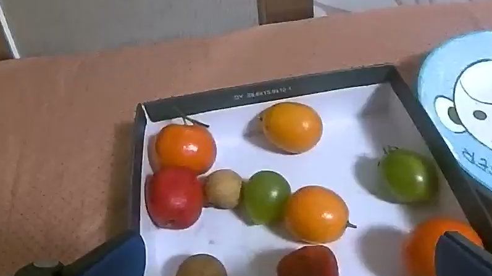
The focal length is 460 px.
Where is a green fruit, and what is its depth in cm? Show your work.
Pixel: (407, 176)
Edges: (380, 176), (437, 176)
Size in the image = 437 - 380 = 57 px
Real size ≈ 3.3 cm
Distance = focal length · real size / size in the image = 460 · 3.3 / 57 = 26.6 cm
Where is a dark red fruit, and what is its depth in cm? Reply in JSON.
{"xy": [307, 275], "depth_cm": 20.2}
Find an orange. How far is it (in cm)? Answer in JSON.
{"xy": [421, 251], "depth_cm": 20.2}
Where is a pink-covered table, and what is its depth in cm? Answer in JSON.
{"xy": [33, 124], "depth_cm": 32.7}
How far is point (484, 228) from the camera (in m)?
0.209
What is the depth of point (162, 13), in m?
0.445
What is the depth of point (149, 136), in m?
0.276
